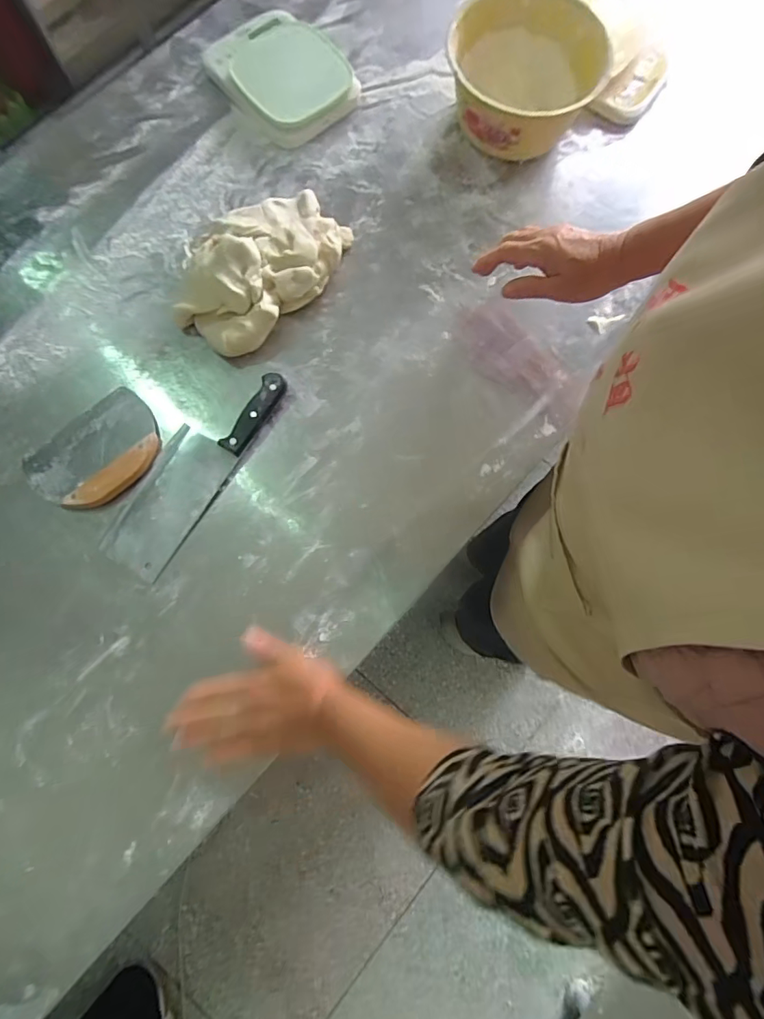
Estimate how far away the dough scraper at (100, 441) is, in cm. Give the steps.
Edge pixels: (43, 498), (152, 411)
True span across the line of sight ≈ 16.3 cm
Span in the image = √((152 − 43)² + (498 − 411)²) = 139 px
Focal length ≈ 490 px
Distance = focal length × true span ÷ span in the image = 490 × 16.3 ÷ 139 = 57.5 cm
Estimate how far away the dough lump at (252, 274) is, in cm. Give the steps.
Edge pixels: (183, 329), (317, 198)
True span across the line of sight ≈ 23.0 cm
Span in the image = √((317 − 183)² + (329 − 198)²) = 187 px
Distance = focal length × true span ÷ span in the image = 490 × 23.0 ÷ 187 = 60.3 cm
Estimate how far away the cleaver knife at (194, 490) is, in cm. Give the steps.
Edge pixels: (272, 373), (128, 570)
True span across the line of sight ≈ 28.6 cm
Span in the image = √((272 − 128)² + (570 − 373)²) = 244 px
Distance = focal length × true span ÷ span in the image = 490 × 28.6 ÷ 244 = 57.4 cm
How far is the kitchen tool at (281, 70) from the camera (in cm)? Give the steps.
Edge pixels: (243, 24), (327, 128)
True span across the line of sight ≈ 18.4 cm
Span in the image = √((327 − 243)² + (128 − 24)²) = 134 px
Distance = focal length × true span ÷ span in the image = 490 × 18.4 ÷ 134 = 67.3 cm
